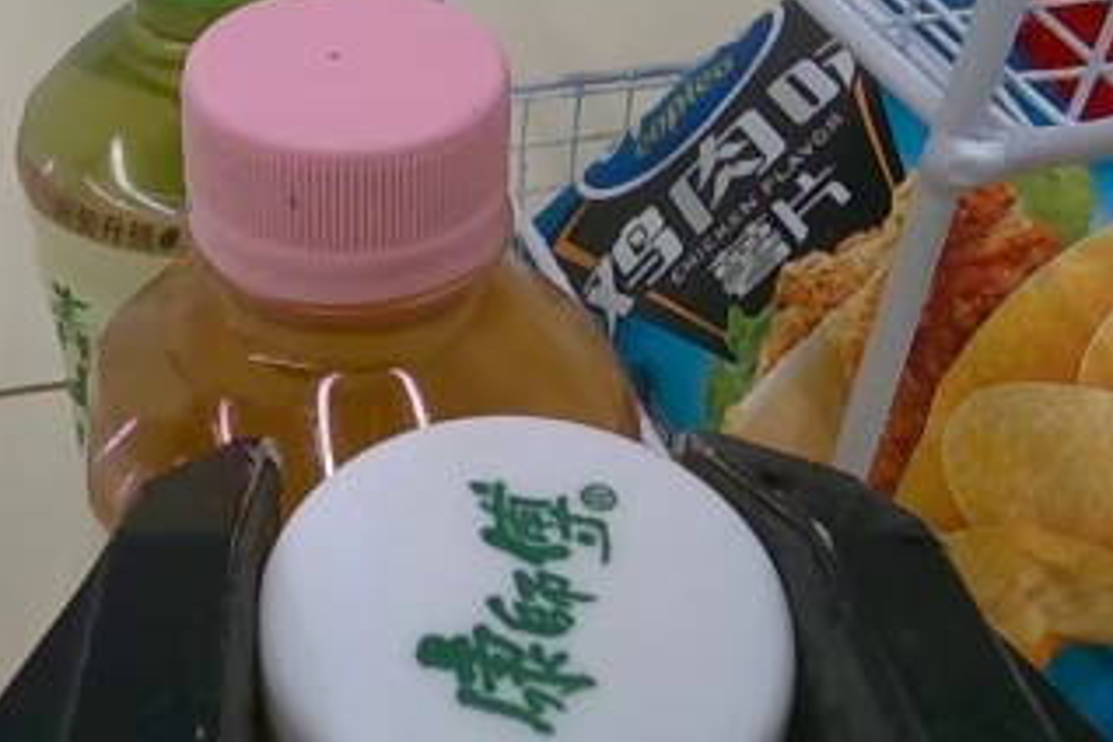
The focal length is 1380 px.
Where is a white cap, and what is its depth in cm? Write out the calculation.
Pixel: (526, 656)
Opposite edges: (267, 715), (785, 715)
Size in the image = 785 - 267 = 518 px
Physical size ≈ 2.7 cm
Depth = focal length * physical size / size in the image = 1380 * 2.7 / 518 = 7.2 cm
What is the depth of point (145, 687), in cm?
6.8
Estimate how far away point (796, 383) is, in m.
0.21
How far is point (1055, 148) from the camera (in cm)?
11.1
